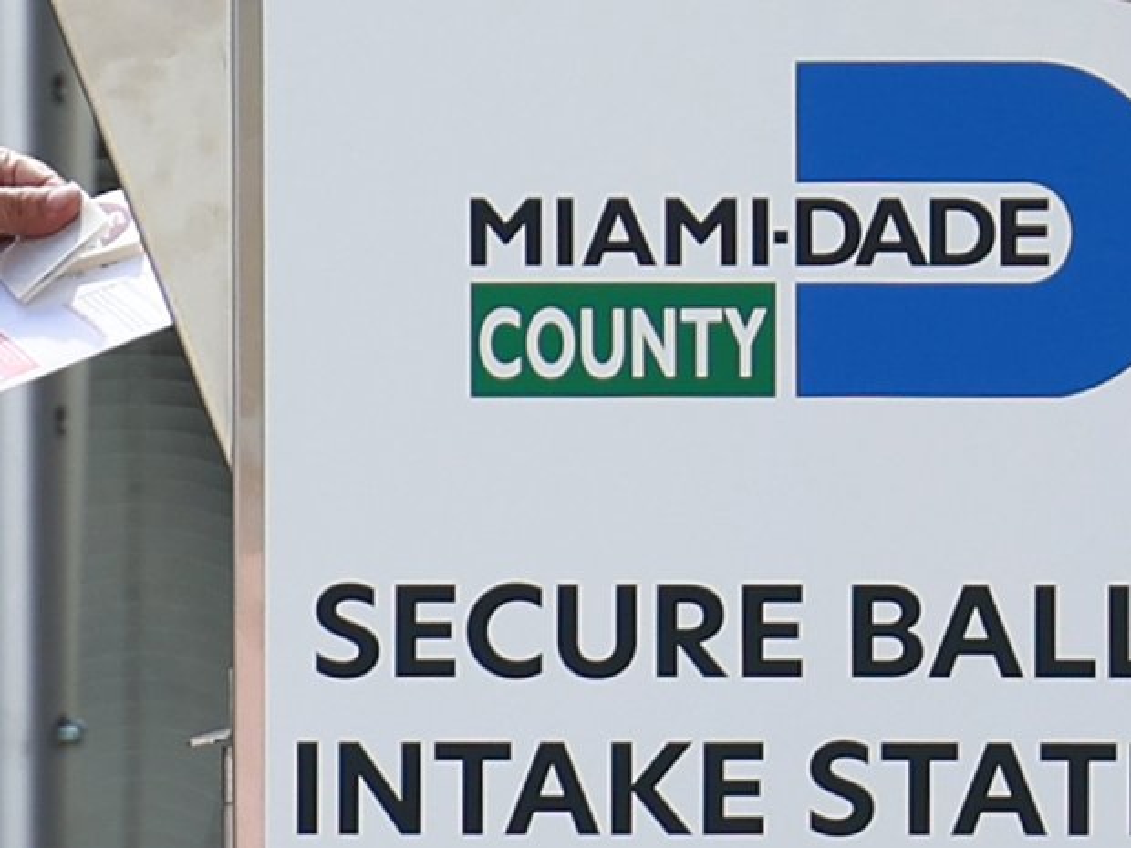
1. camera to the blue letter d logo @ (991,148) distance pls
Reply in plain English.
7.8 feet.
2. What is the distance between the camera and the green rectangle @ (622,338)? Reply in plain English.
The camera is 7.8 feet from the green rectangle @ (622,338).
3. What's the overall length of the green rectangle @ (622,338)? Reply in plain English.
Estimated 0.6 feet.
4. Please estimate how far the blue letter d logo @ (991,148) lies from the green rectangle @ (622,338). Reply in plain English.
approx 0.8 feet
